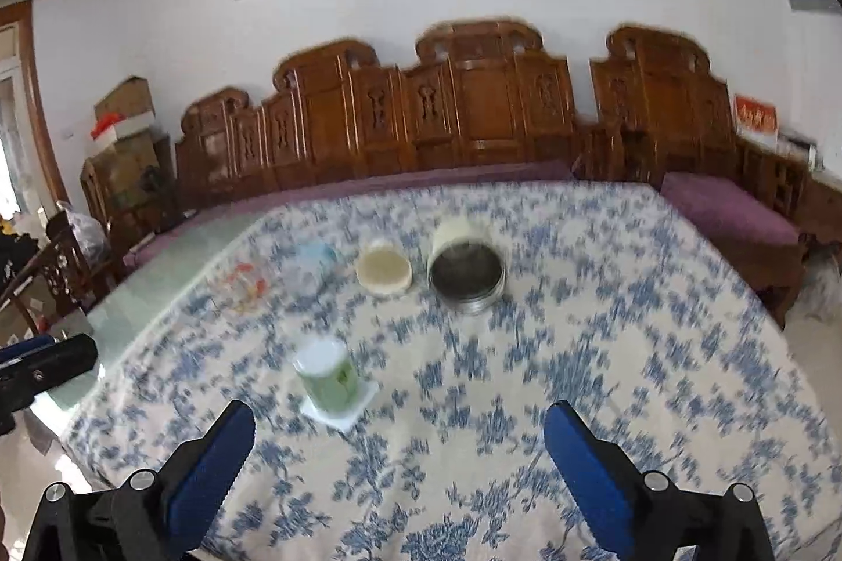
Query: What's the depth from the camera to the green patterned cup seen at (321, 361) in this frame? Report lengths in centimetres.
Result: 29.8 cm from the camera.
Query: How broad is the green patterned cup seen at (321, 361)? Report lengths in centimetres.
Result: Looks like 4.7 cm.
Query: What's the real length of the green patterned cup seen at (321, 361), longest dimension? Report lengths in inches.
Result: It measures roughly 2.8 in.
